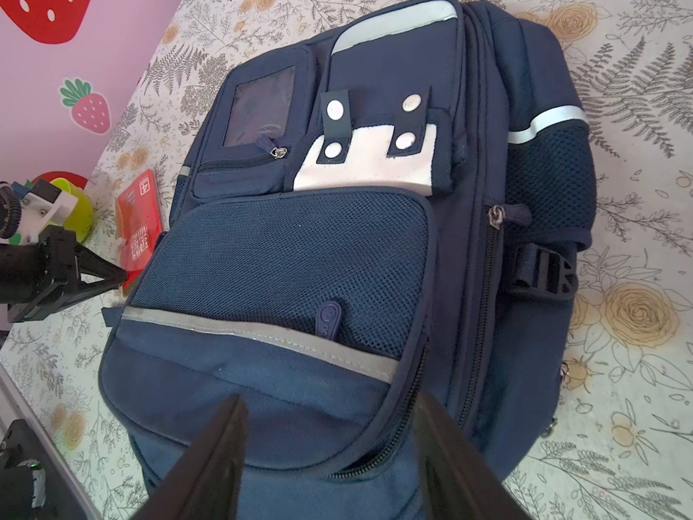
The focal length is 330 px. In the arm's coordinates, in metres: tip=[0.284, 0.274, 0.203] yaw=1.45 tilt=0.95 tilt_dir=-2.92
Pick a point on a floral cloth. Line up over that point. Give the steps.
Floral cloth: pixel (675, 443)
Where the gripper would land: (377, 403)
Offset right in the picture ≈ 0.137 m
Offset up in the picture ≈ -0.025 m
Picture right, in the arm's axes = (cos(yaw), sin(yaw)) = (cos(1.45), sin(1.45)) = (0.121, 0.993)
Picture up, in the arm's axes = (-sin(yaw), cos(yaw)) = (-0.993, 0.121)
Move = offset right × picture right + offset up × picture up = 0.137 × (0.121, 0.993) + (-0.025) × (-0.993, 0.121) = (0.041, 0.133) m
Goal = tip + move = (0.284, 0.274) + (0.041, 0.133) = (0.325, 0.407) m
Distance to move = √(0.041² + 0.133²) = 0.139 m
Lined up to begin with (within 0.02 m)? 0.139 ≥ 0.02, so no
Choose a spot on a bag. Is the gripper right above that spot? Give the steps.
Bag: pixel (359, 274)
Where the gripper would land: (377, 403)
Offset right in the picture ≈ -0.013 m
Offset up in the picture ≈ 0.059 m
Picture right, in the arm's axes = (cos(yaw), sin(yaw)) = (cos(1.45), sin(1.45)) = (0.121, 0.993)
Picture up, in the arm's axes = (-sin(yaw), cos(yaw)) = (-0.993, 0.121)
Move = offset right × picture right + offset up × picture up = -0.013 × (0.121, 0.993) + 0.059 × (-0.993, 0.121) = (-0.060, -0.006) m
Goal = tip + move = (0.284, 0.274) + (-0.060, -0.006) = (0.224, 0.268) m
Distance to move = √((-0.060)² + (-0.006)²) = 0.060 m
Lined up (within 0.02 m)? 0.060 ≥ 0.02, so no
